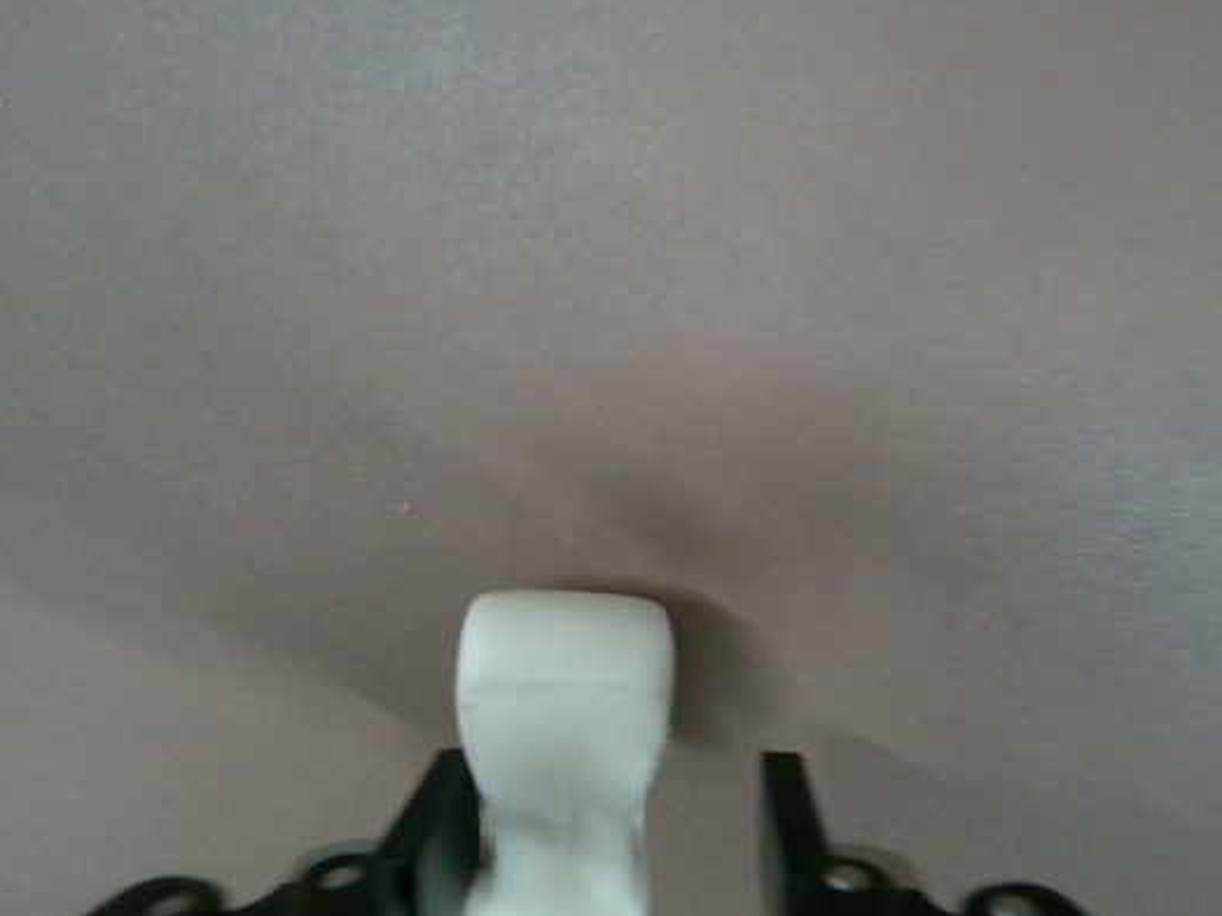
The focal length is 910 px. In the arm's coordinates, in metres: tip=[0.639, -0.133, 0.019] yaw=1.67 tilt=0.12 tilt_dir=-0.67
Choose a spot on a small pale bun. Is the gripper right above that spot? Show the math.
Small pale bun: at (561, 718)
Spot straight below the gripper: (616, 833)
Offset right in the picture ~ -0.006 m
Offset up in the picture ~ 0.029 m
Picture right, in the arm's axes = (cos(yaw), sin(yaw)) = (cos(1.67), sin(1.67)) = (-0.099, 0.995)
Picture up, in the arm's axes = (-sin(yaw), cos(yaw)) = (-0.995, -0.099)
Move = offset right * picture right + offset up * picture up = -0.006 * (-0.099, 0.995) + 0.029 * (-0.995, -0.099) = (-0.028, -0.009) m
New position = tip + move = (0.639, -0.133) + (-0.028, -0.009) = (0.611, -0.142) m
Distance to move = sqrt((-0.028)**2 + (-0.009)**2) = 0.029 m
Lined up (within 0.02 m)? 0.029 >= 0.02, so no
